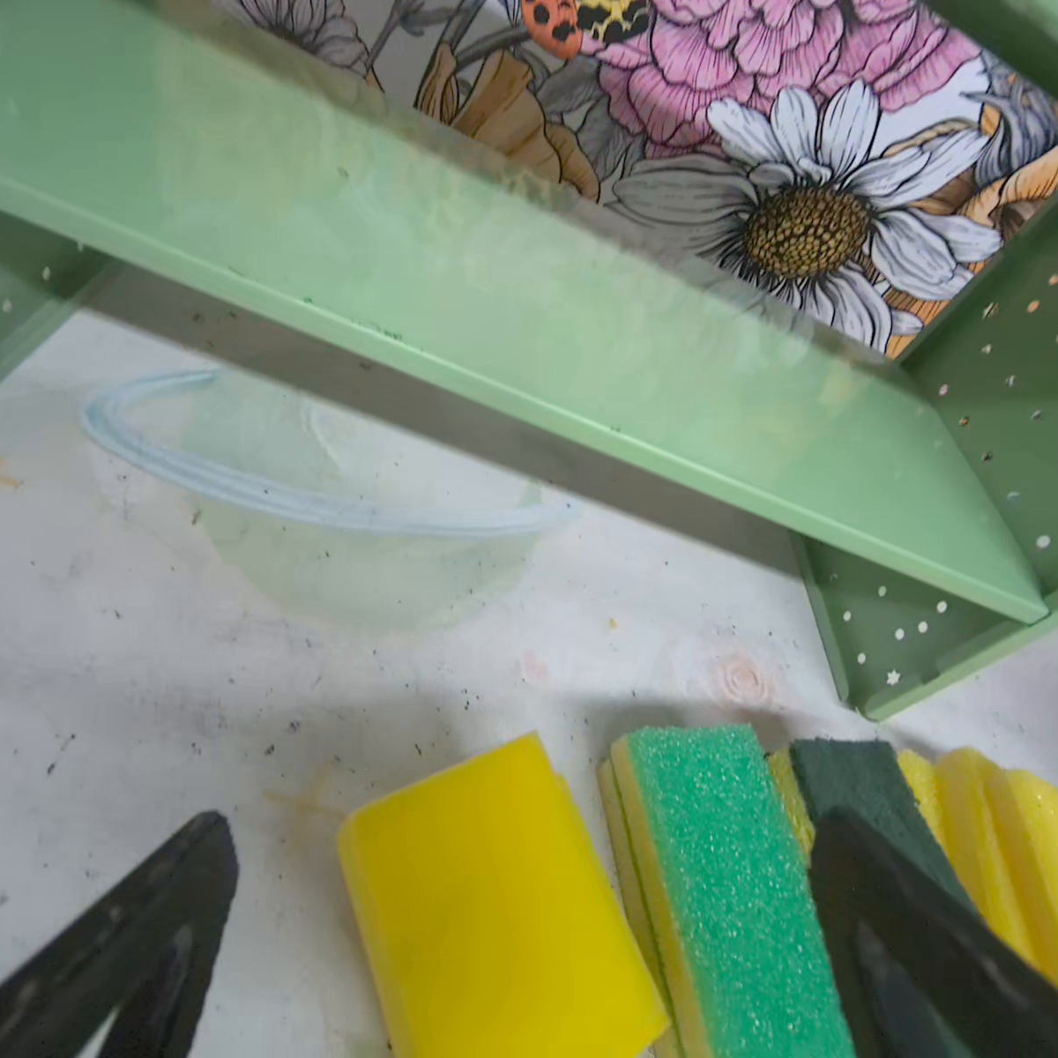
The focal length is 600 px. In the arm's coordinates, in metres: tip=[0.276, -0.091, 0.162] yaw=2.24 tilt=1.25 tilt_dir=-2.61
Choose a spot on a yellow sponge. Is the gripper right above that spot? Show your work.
Yellow sponge: pixel (504, 957)
Going straight down, the gripper lands at: (335, 991)
Error right in the picture: about 0.041 m
Error up in the picture: about 0.005 m
Picture right, in the arm's axes = (cos(yaw), sin(yaw)) = (cos(2.24), sin(2.24)) = (-0.620, 0.784)
Picture up, in the arm's axes = (-sin(yaw), cos(yaw)) = (-0.784, -0.620)
Move = error right * picture right + error up * picture up = 0.041 * (-0.620, 0.784) + 0.005 * (-0.784, -0.620) = (-0.029, 0.029) m
Goal = tip + move = (0.276, -0.091) + (-0.029, 0.029) = (0.247, -0.062) m
Distance to move = sqrt((-0.029)^2 + 0.029^2) = 0.041 m
Lined up (within 0.02 m)? 0.041 >= 0.02, so no
